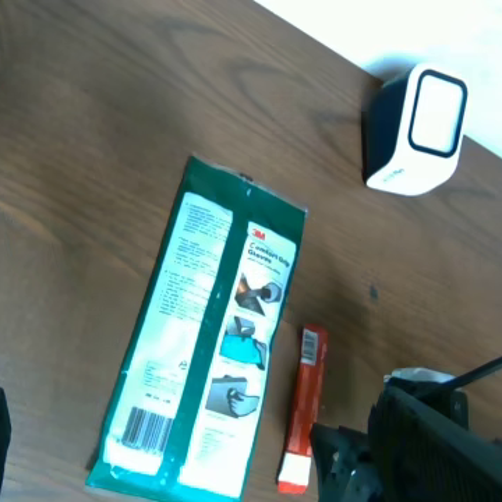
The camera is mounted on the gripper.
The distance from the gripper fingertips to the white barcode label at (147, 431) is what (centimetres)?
29.5
